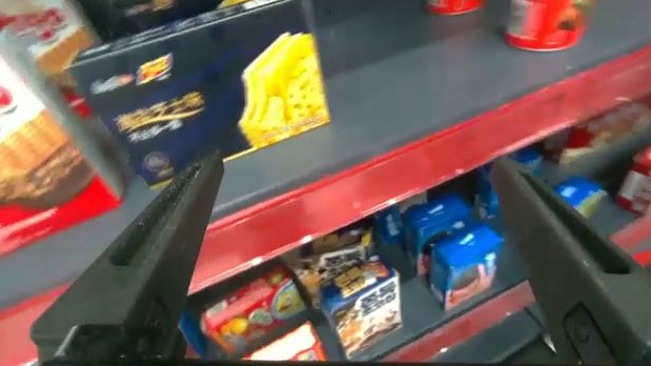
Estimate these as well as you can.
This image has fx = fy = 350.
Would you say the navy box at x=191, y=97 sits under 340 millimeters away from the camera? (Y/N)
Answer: Y
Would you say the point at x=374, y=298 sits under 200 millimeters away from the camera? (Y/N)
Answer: N
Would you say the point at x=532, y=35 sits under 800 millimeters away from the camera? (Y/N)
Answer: Y
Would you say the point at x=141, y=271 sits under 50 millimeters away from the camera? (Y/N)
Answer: N
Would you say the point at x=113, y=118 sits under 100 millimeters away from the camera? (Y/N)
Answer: N
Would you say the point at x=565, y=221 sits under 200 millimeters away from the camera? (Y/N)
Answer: Y
